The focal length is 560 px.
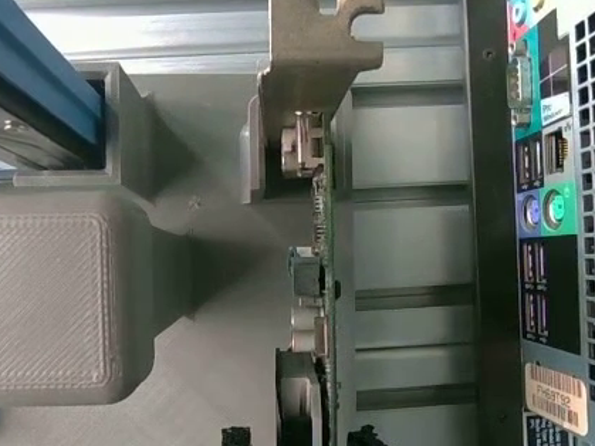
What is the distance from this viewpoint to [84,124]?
161 mm

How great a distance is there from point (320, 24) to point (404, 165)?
0.134 m

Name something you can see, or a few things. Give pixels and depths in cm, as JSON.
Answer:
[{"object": "gpu", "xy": [306, 340], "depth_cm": 14.6}, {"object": "silvery end bracket", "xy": [315, 47], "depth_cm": 9.6}]

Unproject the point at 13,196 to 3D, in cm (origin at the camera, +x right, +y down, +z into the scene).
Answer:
(-3.7, -0.3, 7.3)

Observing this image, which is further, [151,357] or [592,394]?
[592,394]

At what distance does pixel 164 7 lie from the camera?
222mm

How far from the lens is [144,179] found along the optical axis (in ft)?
0.649

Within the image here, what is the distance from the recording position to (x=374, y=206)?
222 millimetres

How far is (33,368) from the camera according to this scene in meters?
0.070

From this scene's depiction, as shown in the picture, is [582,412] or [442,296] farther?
[442,296]

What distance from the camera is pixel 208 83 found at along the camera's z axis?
218mm

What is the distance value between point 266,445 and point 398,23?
17.2 centimetres

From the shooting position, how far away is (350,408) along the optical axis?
0.213 meters

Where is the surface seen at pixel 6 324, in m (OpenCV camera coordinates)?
(-0.038, 0.013, 0.070)

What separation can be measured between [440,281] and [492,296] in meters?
0.022

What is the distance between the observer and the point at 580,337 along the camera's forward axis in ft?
0.555

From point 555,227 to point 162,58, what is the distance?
0.509ft

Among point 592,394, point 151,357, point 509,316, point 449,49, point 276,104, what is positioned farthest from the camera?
point 449,49
